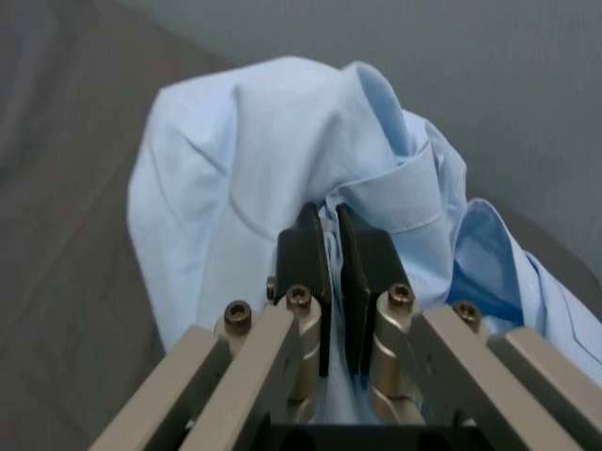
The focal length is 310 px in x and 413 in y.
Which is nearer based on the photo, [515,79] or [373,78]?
[373,78]

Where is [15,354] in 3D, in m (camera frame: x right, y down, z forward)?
(-0.154, 0.052, 0.166)

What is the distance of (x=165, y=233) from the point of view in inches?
6.40

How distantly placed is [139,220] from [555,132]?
0.629 metres

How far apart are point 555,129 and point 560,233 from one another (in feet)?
0.609

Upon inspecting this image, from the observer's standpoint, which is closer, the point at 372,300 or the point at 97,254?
the point at 372,300

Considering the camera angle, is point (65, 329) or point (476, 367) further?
point (65, 329)

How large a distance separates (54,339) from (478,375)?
0.213m

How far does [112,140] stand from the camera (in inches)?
10.58

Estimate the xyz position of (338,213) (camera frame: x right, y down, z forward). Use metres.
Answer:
(0.018, -0.005, 0.136)

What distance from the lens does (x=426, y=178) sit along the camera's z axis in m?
0.142

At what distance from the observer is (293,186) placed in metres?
0.137

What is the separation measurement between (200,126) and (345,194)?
0.279ft

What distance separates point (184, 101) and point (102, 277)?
107mm

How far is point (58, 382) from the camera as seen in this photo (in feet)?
0.547

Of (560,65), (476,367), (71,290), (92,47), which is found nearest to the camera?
(476,367)

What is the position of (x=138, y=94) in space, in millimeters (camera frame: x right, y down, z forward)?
(-167, -105, 319)

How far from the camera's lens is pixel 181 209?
0.531 feet

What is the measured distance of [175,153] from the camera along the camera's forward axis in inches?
6.57

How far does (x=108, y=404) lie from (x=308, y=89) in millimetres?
169

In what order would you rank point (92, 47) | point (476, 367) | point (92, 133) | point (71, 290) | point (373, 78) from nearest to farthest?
1. point (476, 367)
2. point (373, 78)
3. point (71, 290)
4. point (92, 133)
5. point (92, 47)

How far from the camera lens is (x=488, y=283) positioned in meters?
0.165

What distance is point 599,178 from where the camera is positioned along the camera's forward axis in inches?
21.25
